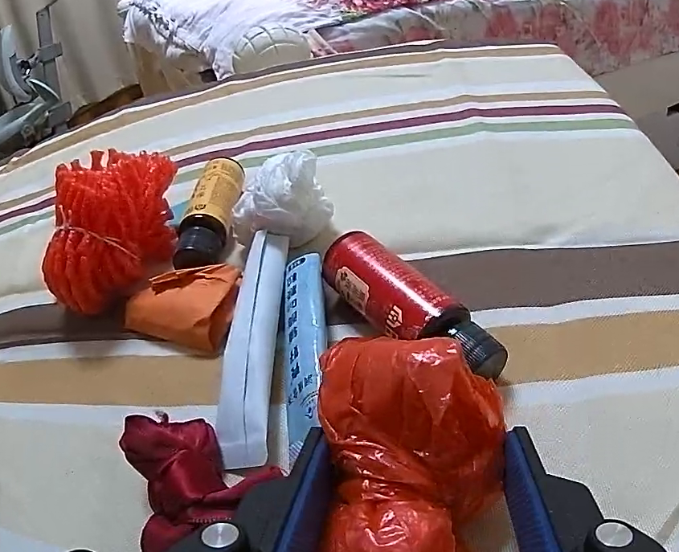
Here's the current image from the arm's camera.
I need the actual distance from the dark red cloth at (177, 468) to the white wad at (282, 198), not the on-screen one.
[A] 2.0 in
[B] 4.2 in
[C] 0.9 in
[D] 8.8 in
[B] 4.2 in
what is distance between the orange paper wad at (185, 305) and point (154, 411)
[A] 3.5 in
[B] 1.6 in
[B] 1.6 in
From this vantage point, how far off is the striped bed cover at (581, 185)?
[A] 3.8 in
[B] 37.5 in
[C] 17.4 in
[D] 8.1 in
[D] 8.1 in
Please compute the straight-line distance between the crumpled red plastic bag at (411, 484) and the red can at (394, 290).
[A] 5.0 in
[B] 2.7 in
[B] 2.7 in
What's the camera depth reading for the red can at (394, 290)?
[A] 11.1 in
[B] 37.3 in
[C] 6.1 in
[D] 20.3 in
[C] 6.1 in
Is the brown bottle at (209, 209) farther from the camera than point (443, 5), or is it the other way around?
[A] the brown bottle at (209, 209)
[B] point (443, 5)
[B] point (443, 5)
